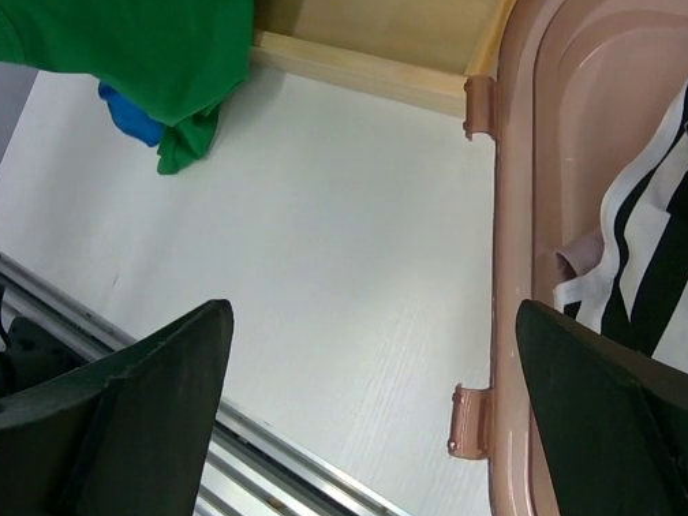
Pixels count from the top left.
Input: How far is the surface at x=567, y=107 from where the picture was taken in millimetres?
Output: 367
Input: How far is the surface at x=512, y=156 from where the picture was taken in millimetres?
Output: 302
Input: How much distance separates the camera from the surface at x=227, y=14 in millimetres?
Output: 441
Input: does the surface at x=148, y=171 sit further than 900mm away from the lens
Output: No
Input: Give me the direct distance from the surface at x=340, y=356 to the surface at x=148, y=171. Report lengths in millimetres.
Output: 305
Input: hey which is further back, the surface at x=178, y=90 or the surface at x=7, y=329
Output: surface at x=7, y=329
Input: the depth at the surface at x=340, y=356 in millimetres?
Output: 447
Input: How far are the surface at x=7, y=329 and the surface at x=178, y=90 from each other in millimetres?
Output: 397
